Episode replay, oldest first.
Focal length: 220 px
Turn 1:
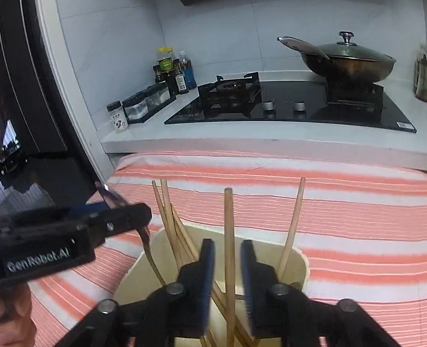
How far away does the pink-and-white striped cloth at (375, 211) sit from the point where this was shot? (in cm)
About 31 cm
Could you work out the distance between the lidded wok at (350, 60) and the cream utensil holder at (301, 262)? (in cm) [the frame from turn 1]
About 53 cm
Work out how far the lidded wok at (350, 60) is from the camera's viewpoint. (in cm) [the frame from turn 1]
About 44 cm
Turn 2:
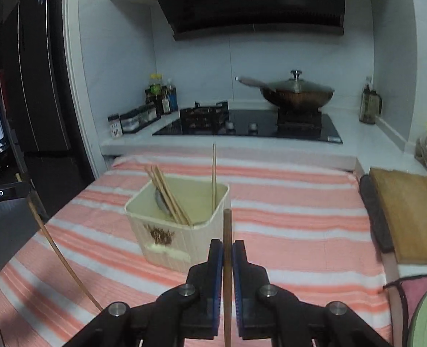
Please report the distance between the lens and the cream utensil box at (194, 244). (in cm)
About 31 cm
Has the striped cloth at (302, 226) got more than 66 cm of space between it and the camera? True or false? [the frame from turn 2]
False
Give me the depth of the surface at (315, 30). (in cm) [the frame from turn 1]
About 73 cm
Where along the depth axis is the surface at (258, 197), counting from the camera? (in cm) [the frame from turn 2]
About 55 cm
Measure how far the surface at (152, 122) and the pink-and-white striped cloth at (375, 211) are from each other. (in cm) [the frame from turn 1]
About 72 cm
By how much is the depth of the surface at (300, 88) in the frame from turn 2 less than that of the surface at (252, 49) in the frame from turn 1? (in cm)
16 cm
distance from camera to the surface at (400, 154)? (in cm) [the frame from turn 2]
About 58 cm
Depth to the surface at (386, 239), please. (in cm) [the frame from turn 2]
About 30 cm
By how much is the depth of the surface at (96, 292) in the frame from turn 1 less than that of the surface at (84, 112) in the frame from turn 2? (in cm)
51 cm
